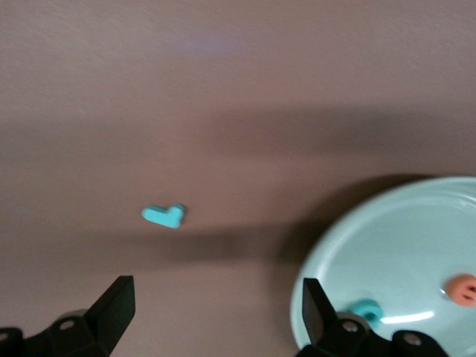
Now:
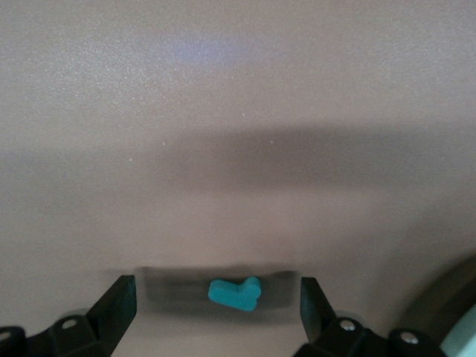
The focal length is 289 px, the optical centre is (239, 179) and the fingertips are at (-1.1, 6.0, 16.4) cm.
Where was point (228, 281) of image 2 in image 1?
[159, 206]
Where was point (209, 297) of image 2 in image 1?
[143, 216]
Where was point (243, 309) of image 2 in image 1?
[169, 226]
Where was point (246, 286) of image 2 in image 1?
[172, 210]
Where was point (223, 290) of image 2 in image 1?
[154, 212]
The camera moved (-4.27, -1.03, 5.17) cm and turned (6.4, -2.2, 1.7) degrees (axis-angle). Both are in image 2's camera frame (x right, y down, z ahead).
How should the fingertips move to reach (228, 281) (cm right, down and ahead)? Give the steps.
Same point in image 1: (159, 206)
Lens distortion: small
Corrected for the turn = (159, 206) rotated by (-6.4, 2.2, -1.7) degrees = (171, 241)
Shift in x = 171 - 228 = -57 px
Pixels from centre = 171 - 239 = -68 px
Depth = (focal length * move right - pixels from centre * move ahead) / shift = (289 * (-4.27) - (-68) * 5.17) / (-57) = (-1234.03 - (-351.56)) / (-57) = -882.47 / (-57) = 15.5 cm
Right of the camera = (x - centre x) * depth / focal length = (228 - 239) * 15.5 / 289 = -0.6 cm
Down from the camera = (y - centre y) * depth / focal length = (281 - 179) * 15.5 / 289 = 5.5 cm
From the fingertips = (right, down, depth) - fingertips = (-0.6, 5.5, 15.5) - (-1.1, 6.0, 16.4) = (0.5, -0.5, -0.9) cm
Would closing now pinch that exact spot? yes
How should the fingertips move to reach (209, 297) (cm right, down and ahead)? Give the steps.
Same point in image 1: (143, 216)
Lens distortion: small
Corrected for the turn = (143, 216) rotated by (-6.4, 2.2, -1.7) degrees = (155, 251)
Shift in x = 155 - 209 = -54 px
Pixels from centre = 155 - 239 = -84 px
Depth = (focal length * move right - pixels from centre * move ahead) / shift = (289 * (-4.27) - (-84) * 5.17) / (-54) = (-1234.03 - (-434.28)) / (-54) = -799.75 / (-54) = 14.8 cm
Right of the camera = (x - centre x) * depth / focal length = (209 - 239) * 14.8 / 289 = -1.5 cm
Down from the camera = (y - centre y) * depth / focal length = (297 - 179) * 14.8 / 289 = 6.0 cm
From the fingertips = (right, down, depth) - fingertips = (-1.5, 6.0, 14.8) - (-1.1, 6.0, 16.4) = (-0.4, 0.0, -1.6) cm
Would closing now pinch that exact spot? yes
